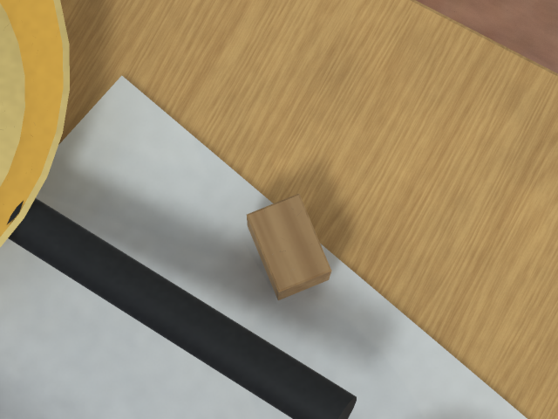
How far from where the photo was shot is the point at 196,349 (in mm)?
611

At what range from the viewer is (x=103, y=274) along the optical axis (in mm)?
622

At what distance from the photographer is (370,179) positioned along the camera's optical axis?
0.685 m

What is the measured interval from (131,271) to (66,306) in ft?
0.205

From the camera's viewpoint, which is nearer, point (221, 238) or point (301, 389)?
point (301, 389)

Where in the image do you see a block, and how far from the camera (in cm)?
[289, 246], 64.2 cm

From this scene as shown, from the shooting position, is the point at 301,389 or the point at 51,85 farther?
the point at 51,85

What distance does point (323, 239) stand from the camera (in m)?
0.679

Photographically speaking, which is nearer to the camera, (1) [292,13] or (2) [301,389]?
(2) [301,389]

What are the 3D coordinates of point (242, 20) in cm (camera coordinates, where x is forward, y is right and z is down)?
(69.8, -1.8, -9.2)

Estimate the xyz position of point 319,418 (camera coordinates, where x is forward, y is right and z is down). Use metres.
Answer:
(0.592, 0.017, 0.086)

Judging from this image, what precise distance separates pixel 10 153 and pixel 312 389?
0.637 feet

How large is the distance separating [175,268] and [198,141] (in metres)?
0.062

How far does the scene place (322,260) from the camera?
641 mm

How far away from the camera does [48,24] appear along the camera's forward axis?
659mm

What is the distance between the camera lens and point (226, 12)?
69.9cm

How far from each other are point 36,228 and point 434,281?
187mm

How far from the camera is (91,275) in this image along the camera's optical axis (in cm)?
62.4
